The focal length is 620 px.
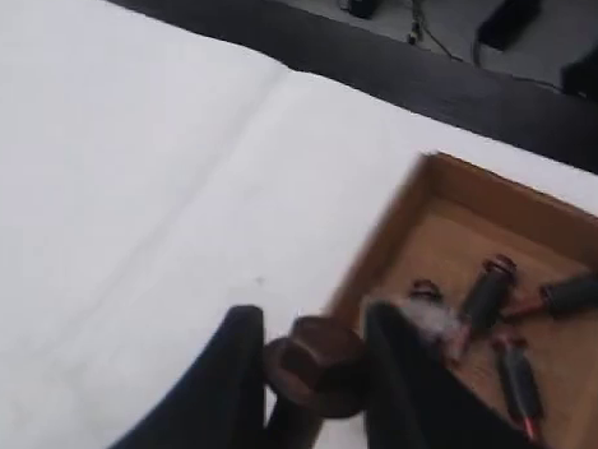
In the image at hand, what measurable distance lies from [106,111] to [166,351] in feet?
0.703

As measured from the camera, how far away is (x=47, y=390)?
393 millimetres

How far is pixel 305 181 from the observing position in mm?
453

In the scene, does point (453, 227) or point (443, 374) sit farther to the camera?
point (453, 227)

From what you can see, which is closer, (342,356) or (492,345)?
(342,356)

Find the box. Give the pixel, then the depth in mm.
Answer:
(538,195), 385 mm

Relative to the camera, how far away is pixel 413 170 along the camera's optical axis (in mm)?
400

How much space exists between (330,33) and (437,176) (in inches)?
7.28

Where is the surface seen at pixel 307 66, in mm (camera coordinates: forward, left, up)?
(513, -7, 131)

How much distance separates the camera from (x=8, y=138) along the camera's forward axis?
501 mm

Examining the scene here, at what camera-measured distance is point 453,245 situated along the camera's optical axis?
1.362 feet

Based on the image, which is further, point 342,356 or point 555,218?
point 555,218

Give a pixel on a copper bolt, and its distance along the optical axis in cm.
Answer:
(316,366), 11.3 cm

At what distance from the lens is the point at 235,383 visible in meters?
0.089

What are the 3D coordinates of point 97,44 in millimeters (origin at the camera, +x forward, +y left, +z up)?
(548, 178, 160)

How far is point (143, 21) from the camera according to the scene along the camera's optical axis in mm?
559

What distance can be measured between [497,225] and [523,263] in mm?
31

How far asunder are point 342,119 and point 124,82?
0.620 ft

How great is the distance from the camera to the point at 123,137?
1.610 feet
